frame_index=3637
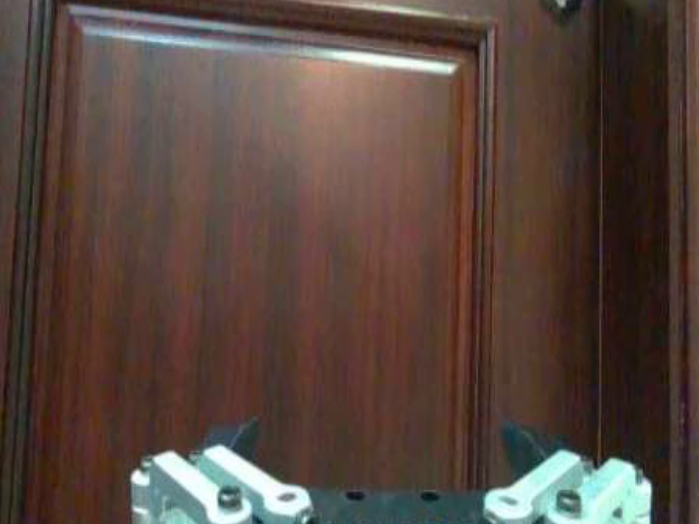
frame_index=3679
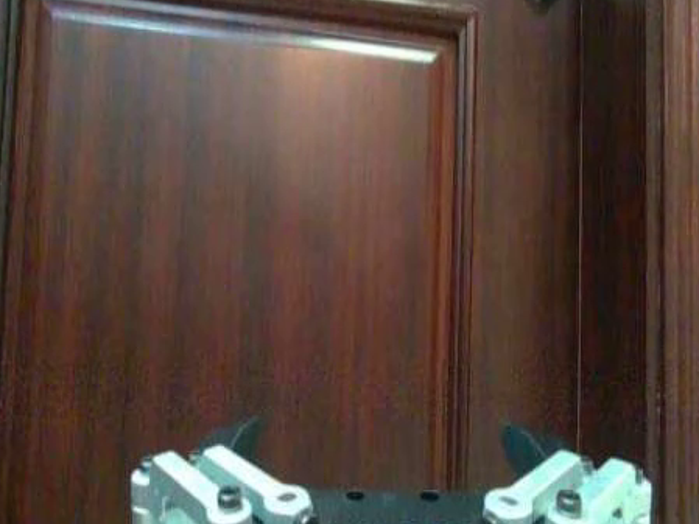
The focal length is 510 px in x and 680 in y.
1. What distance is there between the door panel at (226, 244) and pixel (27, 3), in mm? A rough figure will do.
243
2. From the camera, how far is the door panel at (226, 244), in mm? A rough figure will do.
484
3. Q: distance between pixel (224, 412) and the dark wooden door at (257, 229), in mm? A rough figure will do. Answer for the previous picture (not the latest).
135
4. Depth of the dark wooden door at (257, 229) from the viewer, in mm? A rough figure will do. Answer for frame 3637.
494
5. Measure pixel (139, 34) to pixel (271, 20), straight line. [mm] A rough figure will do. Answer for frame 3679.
125
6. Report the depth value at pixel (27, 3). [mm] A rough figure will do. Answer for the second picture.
466
